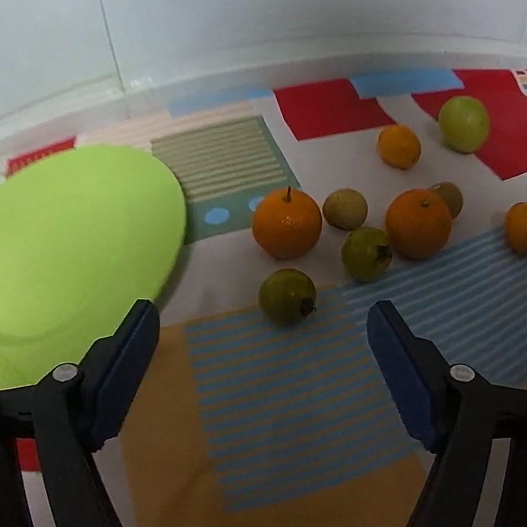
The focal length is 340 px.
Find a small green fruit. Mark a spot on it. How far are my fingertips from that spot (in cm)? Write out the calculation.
Where the fingertips would meet: pixel (262, 304), depth ≈ 13.1 cm
Small green fruit: pixel (286, 297), depth ≈ 15.8 cm
Ahead = object depth − fingertip depth = 15.8 − 13.1 = 2.7 cm
Right of the fingertips ≈ 1.1 cm
Down from the fingertips ≈ 0.4 cm
Total distance = √(ahead² + right² + down²) = √(2.7² + 1.1² + 0.4²) = 2.9 cm
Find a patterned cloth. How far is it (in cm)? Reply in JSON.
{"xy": [283, 394], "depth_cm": 14.3}
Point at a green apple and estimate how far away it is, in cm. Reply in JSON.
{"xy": [463, 123], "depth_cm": 24.6}
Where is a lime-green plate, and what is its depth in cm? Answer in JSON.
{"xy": [56, 260], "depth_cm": 20.3}
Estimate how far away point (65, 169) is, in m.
0.260
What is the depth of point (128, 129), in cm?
31.1
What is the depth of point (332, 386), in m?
0.144
